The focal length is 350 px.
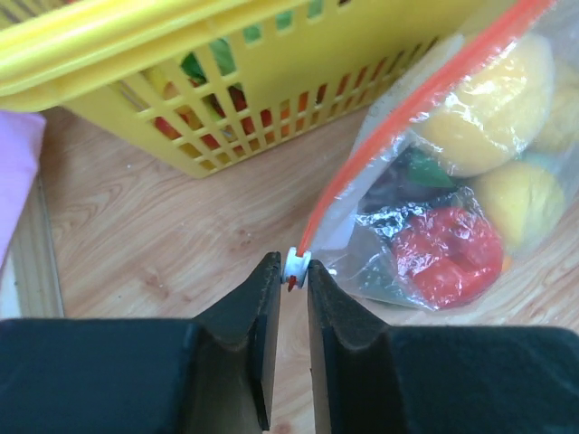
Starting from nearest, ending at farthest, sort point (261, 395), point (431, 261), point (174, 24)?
point (261, 395) < point (174, 24) < point (431, 261)

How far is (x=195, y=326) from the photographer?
0.037 m

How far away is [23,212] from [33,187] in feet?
0.108

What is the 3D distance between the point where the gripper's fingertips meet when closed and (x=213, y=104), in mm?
115

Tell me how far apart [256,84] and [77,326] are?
0.605 ft

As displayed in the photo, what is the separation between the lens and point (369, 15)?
0.180m

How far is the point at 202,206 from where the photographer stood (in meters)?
0.335

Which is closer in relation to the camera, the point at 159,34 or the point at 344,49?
the point at 159,34

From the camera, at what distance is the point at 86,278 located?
1.053ft

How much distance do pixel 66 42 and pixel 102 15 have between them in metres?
0.013

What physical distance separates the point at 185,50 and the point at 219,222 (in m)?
0.222

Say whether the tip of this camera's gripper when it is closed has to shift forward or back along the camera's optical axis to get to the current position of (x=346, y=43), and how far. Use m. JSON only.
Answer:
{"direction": "forward", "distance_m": 0.049}

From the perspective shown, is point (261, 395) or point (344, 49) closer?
point (261, 395)

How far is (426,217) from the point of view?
194 millimetres

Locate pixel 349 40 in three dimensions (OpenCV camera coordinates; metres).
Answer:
(0.030, -0.100, 0.195)

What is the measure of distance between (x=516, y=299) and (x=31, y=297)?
42.2 centimetres

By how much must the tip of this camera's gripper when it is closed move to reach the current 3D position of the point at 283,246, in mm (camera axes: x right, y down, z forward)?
(-10, 6, 182)

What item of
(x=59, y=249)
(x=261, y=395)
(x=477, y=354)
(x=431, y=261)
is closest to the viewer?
(x=477, y=354)

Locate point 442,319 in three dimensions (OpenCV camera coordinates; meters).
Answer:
(0.136, 0.092, 0.324)

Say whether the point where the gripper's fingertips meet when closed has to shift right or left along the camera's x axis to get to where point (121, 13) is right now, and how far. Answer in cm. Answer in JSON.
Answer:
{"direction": "left", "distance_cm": 4.8}

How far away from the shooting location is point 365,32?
0.643ft

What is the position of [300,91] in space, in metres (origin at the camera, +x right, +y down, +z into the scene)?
(0.004, -0.086, 0.236)

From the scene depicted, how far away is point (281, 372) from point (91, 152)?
0.904ft

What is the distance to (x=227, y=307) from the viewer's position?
8.8 centimetres

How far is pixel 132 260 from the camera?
1.065 feet

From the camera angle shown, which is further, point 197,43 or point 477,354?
point 197,43

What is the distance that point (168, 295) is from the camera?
0.321 meters
